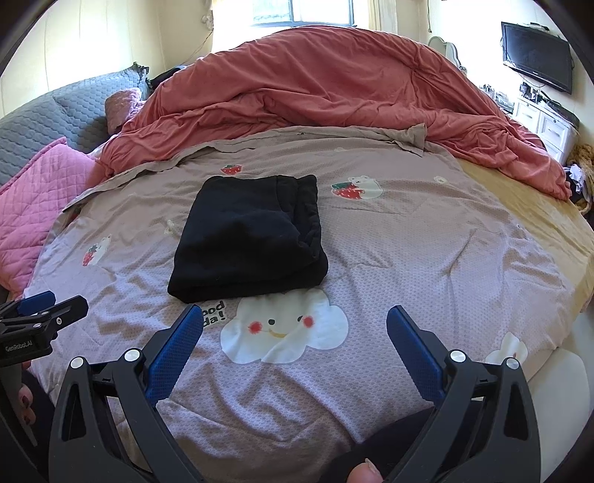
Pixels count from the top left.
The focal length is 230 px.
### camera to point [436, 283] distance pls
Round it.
10 in

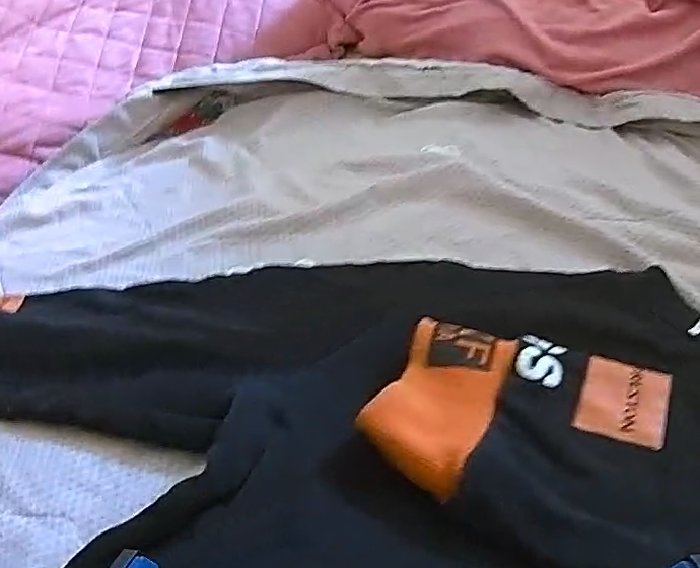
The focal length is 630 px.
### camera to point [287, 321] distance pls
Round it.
13 in

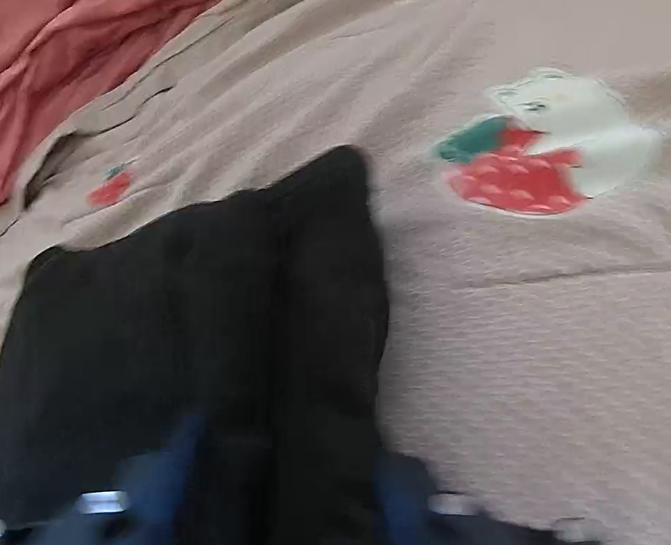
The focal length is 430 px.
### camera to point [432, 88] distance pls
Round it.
8 in

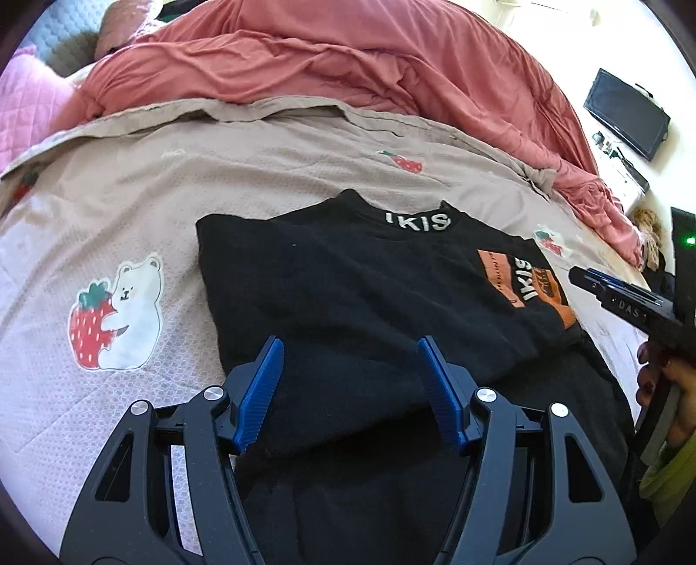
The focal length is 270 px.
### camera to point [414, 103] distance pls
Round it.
20 in

